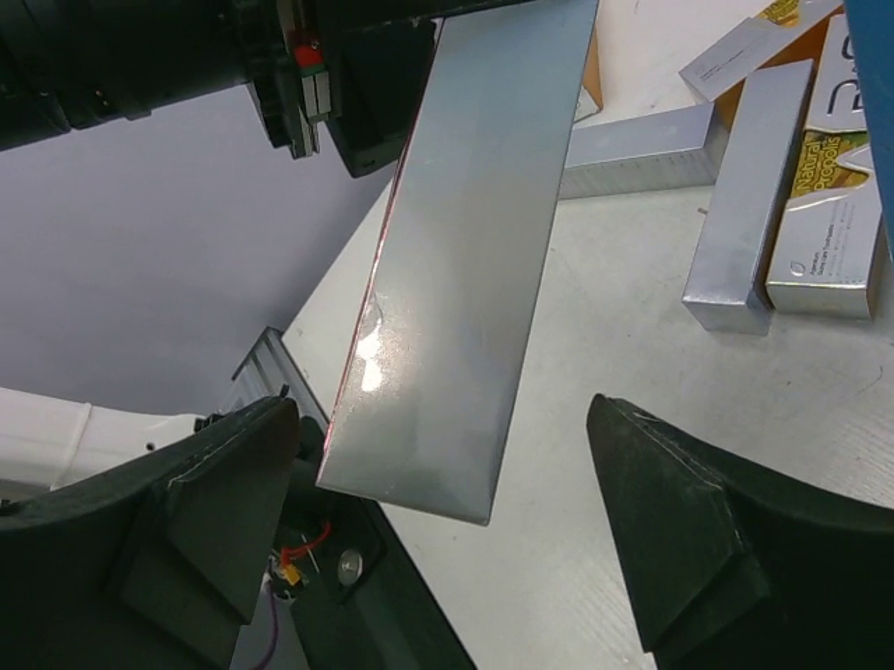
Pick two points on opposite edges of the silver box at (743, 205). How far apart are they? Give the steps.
True span ≈ 17.1 cm
Edges: (723, 329), (767, 69)
Span in the image = √((767 − 723)² + (329 − 69)²) = 264 px
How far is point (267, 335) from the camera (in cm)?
73.2
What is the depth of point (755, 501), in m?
0.077
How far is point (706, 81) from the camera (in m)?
0.381
